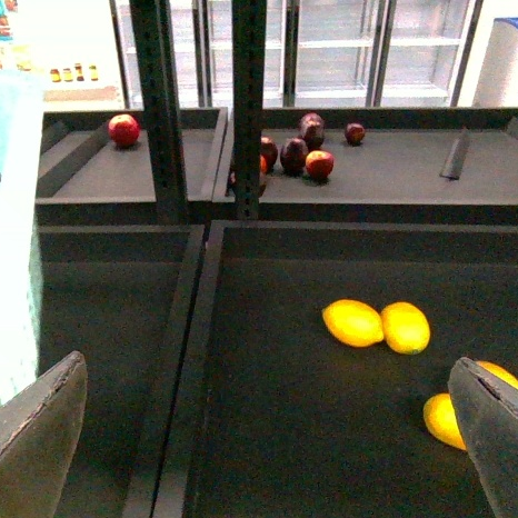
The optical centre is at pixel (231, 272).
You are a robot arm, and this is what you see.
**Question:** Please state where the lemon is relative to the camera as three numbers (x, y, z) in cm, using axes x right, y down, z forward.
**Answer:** (25.7, 8.0, 64.2)

